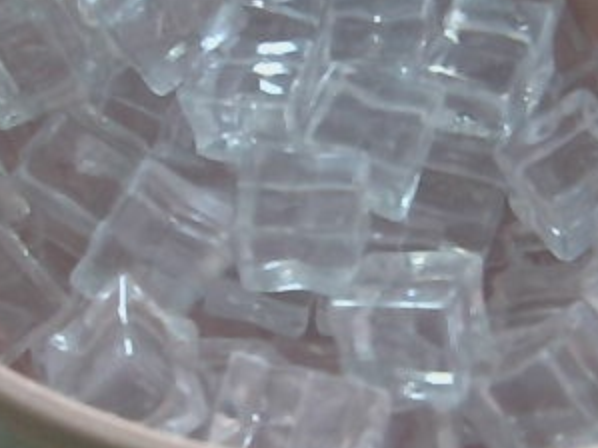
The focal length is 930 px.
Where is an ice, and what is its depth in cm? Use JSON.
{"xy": [275, 409], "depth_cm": 16.1}
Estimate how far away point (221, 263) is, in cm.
17.9
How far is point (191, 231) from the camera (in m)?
0.180
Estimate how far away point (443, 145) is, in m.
0.196
